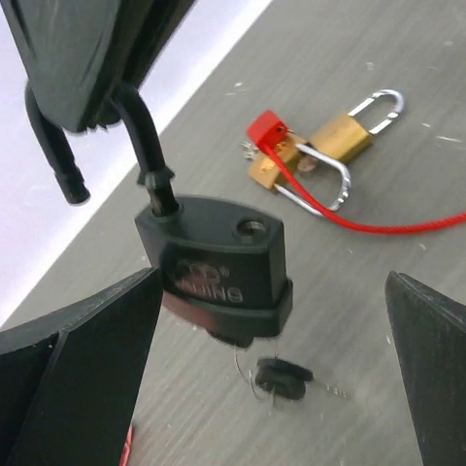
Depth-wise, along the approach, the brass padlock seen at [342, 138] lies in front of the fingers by 17.7 centimeters.
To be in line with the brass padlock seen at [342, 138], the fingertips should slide 5.3 centimeters right.
